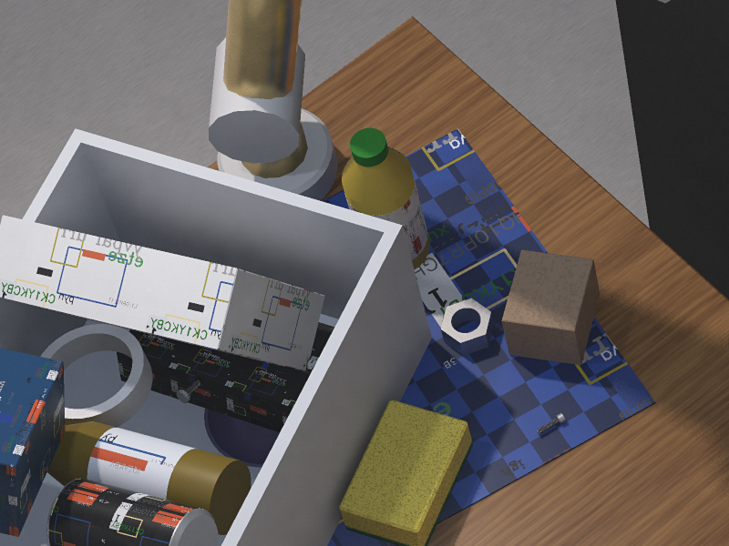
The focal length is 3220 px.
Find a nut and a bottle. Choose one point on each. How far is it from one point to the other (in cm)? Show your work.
Nut: pixel (464, 315), depth ≈ 269.1 cm
Bottle: pixel (385, 188), depth ≈ 264.0 cm
Difference in the image plane ≈ 12.4 cm
Depth difference = 269.1 − 264.0 = 5.1 cm
Total distance = √(difference in the image plane² + depth difference²) = √(12.4² + 5.1²) = 13.4 cm
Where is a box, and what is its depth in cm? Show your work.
Pixel: (158, 293)
Opposite edges: (145, 332), (164, 252)
Size in the image = √((164 − 145)² + (332 − 252)²) = 82 px
True size ≈ 6.4 cm
Distance = focal length × true size ÷ size in the image = 3220 × 6.4 ÷ 82 = 251.3 cm
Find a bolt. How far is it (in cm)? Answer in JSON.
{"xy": [552, 423], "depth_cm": 262.6}
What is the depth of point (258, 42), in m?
2.60
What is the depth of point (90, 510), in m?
2.48
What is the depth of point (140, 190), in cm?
267.7
